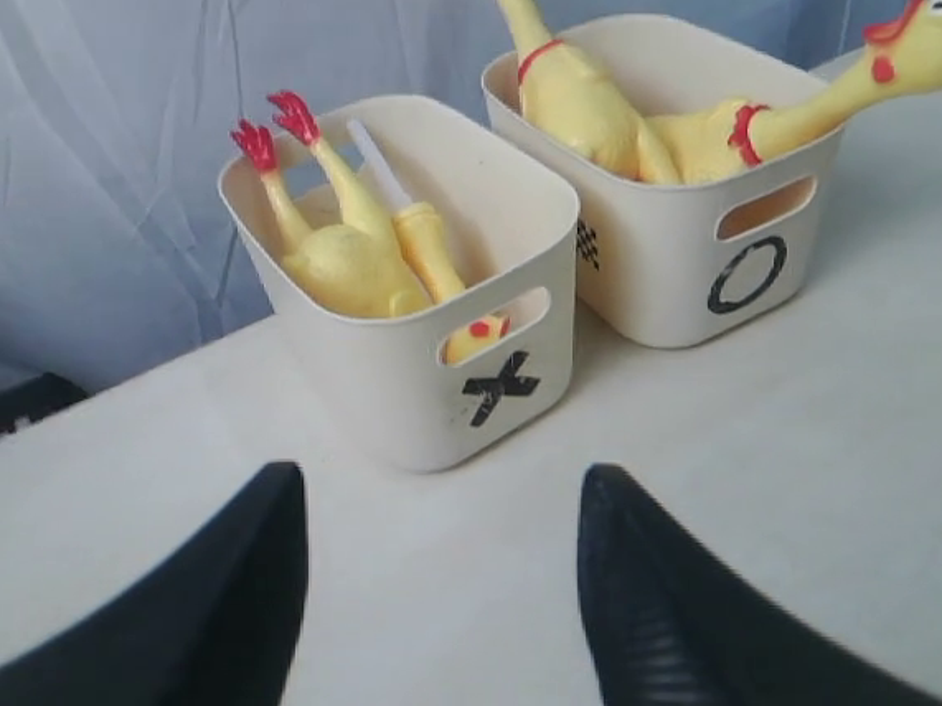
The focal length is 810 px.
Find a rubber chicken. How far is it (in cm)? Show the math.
Pixel: (568, 96)
Edge pixels: (521, 103), (584, 55)
Size in the image = √((584 − 521)² + (103 − 55)²) = 79 px
Real size ≈ 5.9 cm
Depth = focal length × real size ÷ size in the image = 810 × 5.9 ÷ 79 = 60.5 cm
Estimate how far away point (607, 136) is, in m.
0.578
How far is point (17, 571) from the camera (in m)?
0.535
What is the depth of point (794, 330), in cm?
59.5
